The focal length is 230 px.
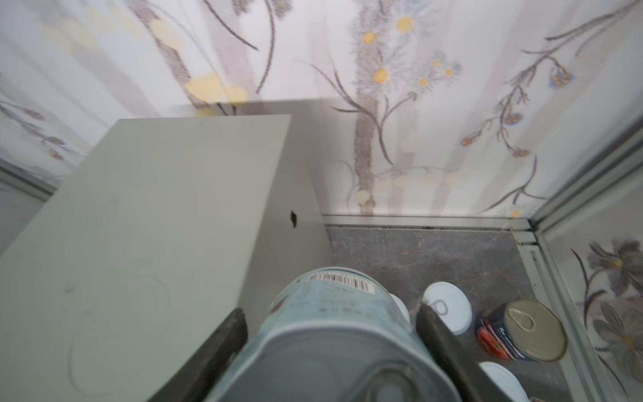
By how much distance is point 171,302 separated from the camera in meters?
0.145

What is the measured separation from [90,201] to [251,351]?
23.0 centimetres

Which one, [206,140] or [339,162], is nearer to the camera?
[206,140]

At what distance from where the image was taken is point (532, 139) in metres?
0.369

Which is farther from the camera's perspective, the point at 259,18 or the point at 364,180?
the point at 364,180

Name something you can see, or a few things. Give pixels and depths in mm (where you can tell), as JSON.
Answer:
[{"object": "light-blue can", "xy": [331, 313]}, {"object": "taller dark-blue tomato can", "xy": [521, 331], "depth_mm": 314}]

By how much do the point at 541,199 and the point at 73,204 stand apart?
729 mm

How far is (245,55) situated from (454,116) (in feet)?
1.027

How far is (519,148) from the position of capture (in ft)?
1.267

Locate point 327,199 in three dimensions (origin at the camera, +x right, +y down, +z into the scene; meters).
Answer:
(-0.006, 0.015, 0.546)

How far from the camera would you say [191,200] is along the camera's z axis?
183 millimetres

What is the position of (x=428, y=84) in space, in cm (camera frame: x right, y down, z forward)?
(13.6, -14.0, 31.4)

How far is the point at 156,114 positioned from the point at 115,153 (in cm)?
20.0

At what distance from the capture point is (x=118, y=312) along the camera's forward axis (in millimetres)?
146

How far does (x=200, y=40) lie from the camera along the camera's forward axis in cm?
29.1

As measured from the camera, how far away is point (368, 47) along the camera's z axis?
0.282m

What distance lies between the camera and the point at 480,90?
0.313 meters

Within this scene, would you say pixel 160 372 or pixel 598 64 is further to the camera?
pixel 598 64
